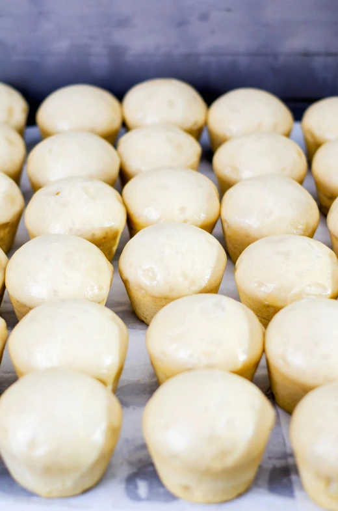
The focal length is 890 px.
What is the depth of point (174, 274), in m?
0.578
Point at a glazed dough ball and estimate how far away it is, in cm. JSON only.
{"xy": [207, 433], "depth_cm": 45.1}
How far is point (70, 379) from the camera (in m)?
0.480
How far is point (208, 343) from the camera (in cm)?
50.7
